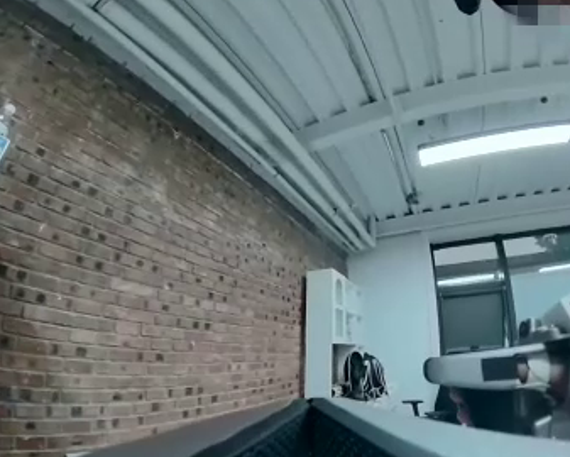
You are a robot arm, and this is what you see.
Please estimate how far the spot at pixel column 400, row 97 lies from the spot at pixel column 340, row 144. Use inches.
26.9 inches
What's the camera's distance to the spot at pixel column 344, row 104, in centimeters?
181.0 centimeters
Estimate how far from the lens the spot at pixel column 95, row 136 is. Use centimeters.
101.2 centimeters
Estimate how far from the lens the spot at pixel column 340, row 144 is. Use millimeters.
2191 millimeters
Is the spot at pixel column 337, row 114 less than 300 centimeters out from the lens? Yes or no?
Yes
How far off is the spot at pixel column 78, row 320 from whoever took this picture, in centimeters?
79.0 centimeters
